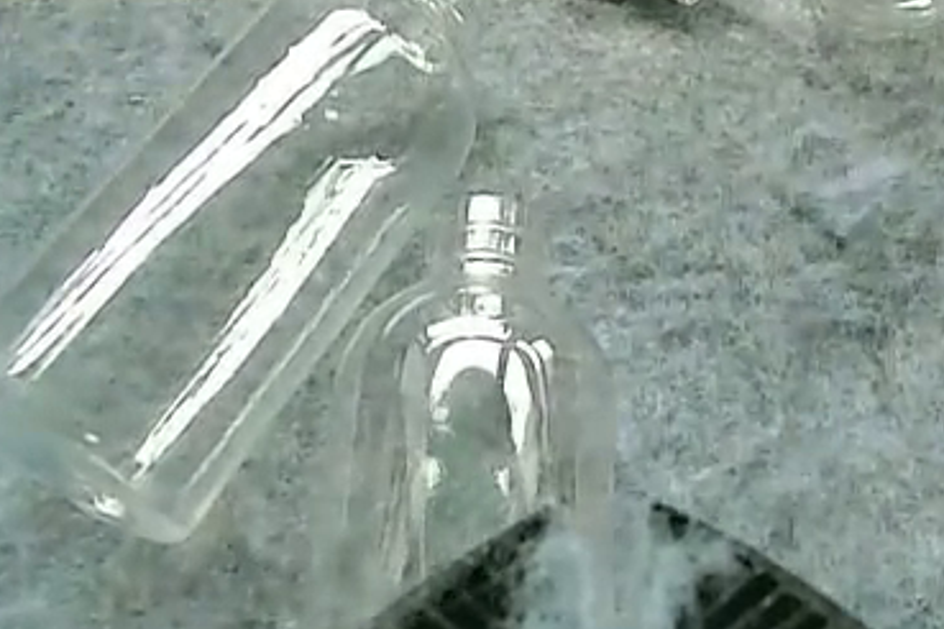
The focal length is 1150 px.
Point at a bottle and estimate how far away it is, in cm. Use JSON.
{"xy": [139, 356], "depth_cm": 16.0}
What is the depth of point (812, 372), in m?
0.204
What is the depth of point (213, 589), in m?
0.177
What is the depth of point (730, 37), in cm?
24.2
